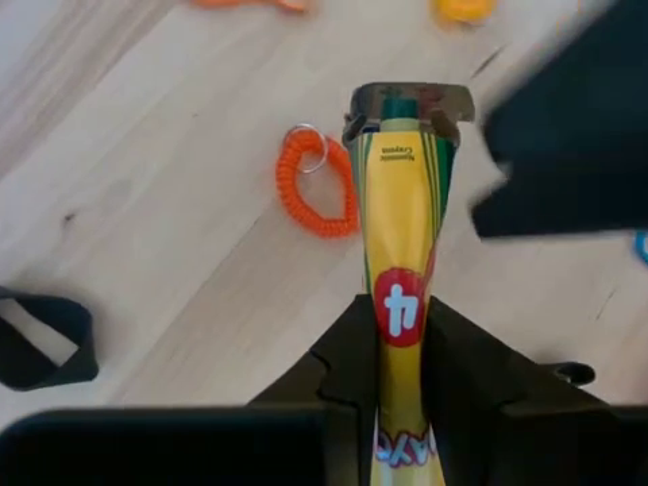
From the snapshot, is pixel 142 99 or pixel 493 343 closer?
pixel 493 343

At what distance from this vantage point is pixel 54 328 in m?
0.20

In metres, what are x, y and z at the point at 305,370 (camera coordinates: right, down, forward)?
(-0.003, 0.020, 0.068)

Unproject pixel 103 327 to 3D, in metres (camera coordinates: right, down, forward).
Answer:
(-0.101, 0.039, 0.210)

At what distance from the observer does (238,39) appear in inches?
8.66

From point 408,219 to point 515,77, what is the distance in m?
0.22

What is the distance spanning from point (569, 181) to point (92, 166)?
0.20 m

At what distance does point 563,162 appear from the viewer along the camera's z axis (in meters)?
0.07

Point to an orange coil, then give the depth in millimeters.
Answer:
(319, 182), 229 millimeters

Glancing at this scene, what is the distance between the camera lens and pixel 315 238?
230mm

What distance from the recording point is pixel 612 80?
6.3 cm

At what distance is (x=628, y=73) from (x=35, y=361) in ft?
0.76

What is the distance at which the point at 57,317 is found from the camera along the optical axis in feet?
0.67

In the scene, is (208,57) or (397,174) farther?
(208,57)

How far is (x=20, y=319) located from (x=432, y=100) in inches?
7.89

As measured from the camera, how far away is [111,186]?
0.21 metres

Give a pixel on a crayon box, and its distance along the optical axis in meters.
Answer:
[394, 231], 0.084 meters

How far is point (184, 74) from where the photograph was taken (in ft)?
0.71

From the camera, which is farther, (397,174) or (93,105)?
(93,105)
